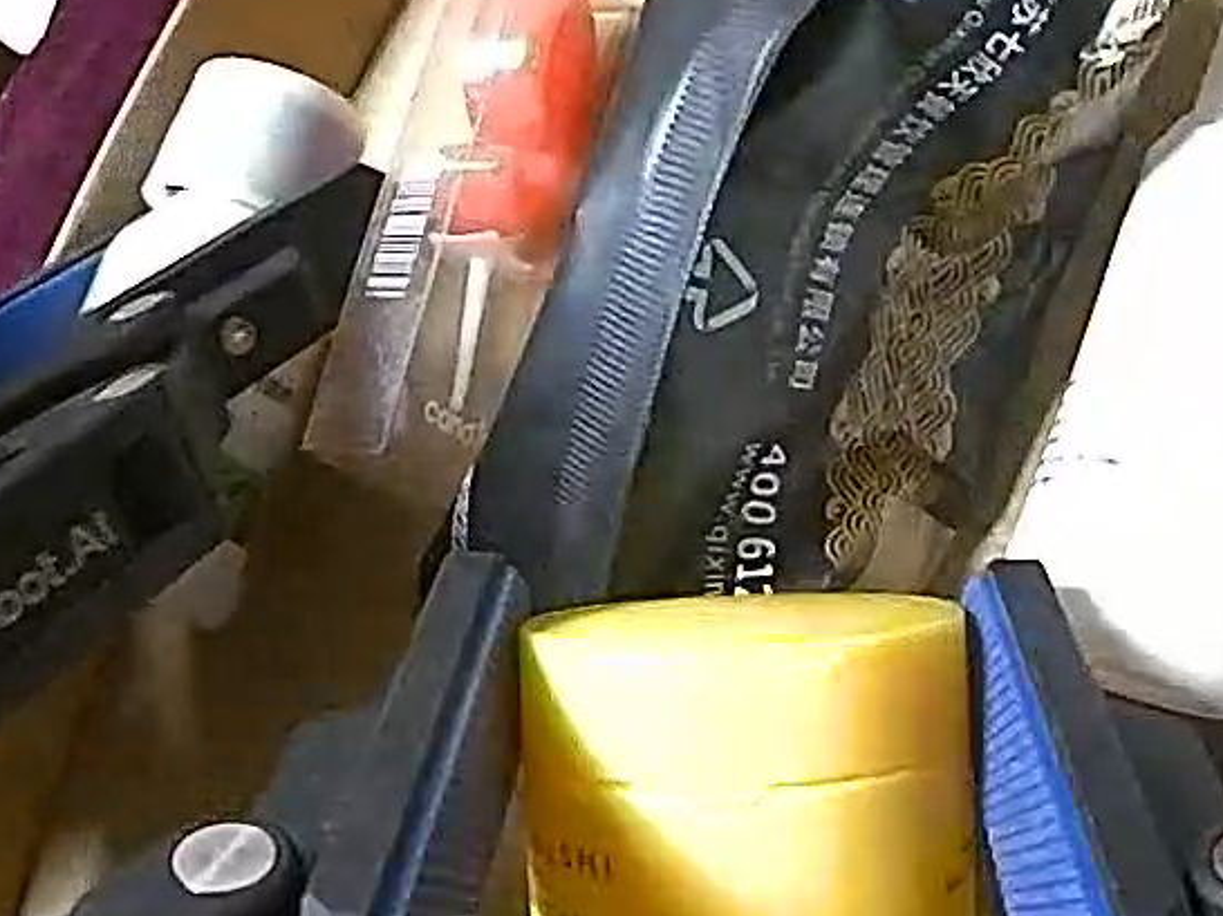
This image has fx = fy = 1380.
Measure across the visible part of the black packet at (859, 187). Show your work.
Physical size ≈ 5.2 cm
Endpoints: (610, 105), (1070, 256)
Size in pixels = √((1070 - 610)² + (256 - 105)²) = 484 px
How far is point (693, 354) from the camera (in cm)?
13.3
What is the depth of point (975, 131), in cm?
14.0
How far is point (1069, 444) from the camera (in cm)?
13.4
